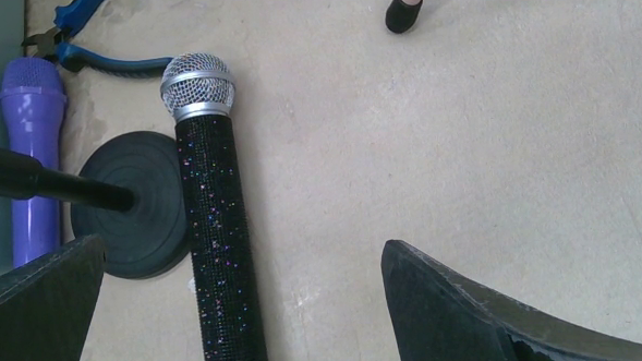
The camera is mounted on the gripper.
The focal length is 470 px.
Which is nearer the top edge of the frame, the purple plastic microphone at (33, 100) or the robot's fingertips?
The purple plastic microphone at (33, 100)
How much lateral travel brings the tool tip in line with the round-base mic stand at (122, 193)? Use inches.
3.6 to the left
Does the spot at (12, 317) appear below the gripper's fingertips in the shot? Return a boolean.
True
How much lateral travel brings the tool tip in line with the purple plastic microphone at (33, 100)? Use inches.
6.7 to the left
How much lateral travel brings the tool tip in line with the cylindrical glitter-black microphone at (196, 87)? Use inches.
1.5 to the left
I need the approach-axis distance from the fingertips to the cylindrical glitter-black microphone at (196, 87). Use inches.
6.4
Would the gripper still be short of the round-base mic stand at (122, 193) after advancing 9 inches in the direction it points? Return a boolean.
False
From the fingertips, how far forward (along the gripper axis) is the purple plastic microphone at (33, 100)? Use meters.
0.195
